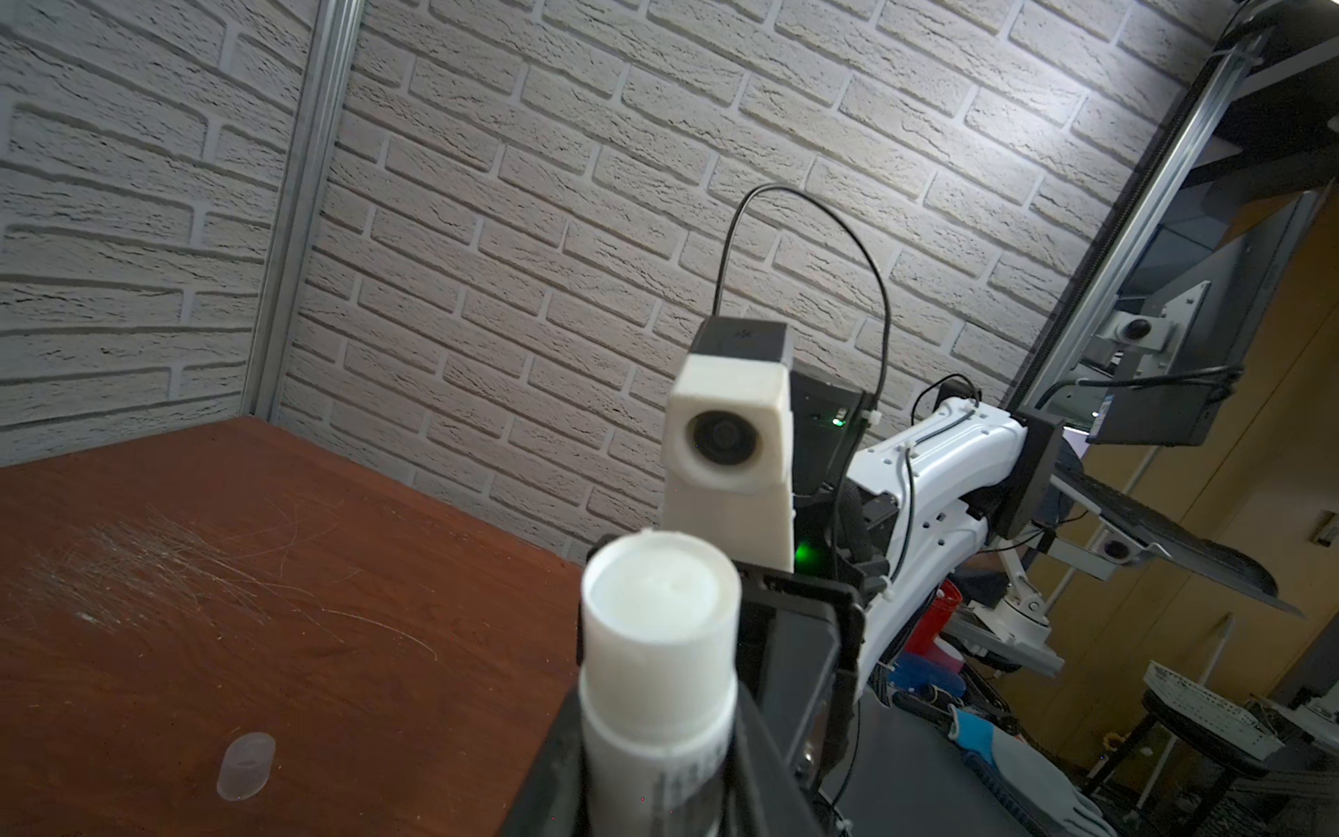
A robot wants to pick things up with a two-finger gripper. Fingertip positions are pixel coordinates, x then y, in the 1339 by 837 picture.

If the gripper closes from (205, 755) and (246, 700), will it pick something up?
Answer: No

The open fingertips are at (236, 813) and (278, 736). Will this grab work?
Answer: Yes

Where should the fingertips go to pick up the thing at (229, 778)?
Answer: [[176, 776], [310, 765]]

